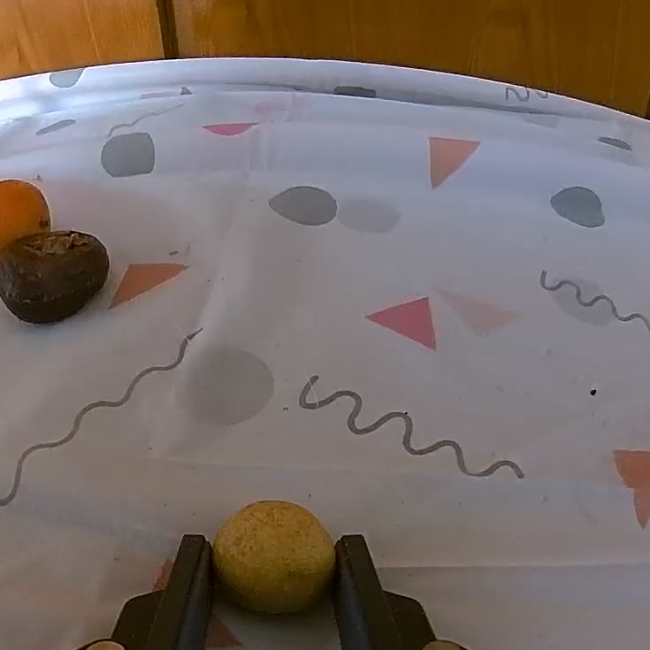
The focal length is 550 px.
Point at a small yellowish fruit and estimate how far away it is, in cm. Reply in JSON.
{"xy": [275, 555], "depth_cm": 10.7}
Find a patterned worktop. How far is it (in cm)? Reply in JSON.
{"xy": [461, 365], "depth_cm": 16.7}
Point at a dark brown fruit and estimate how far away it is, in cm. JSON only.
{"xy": [51, 277], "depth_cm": 17.8}
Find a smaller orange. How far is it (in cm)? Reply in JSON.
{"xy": [7, 219], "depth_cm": 19.0}
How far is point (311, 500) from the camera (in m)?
0.136
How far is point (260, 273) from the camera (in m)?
0.201
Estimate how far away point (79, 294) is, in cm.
18.5
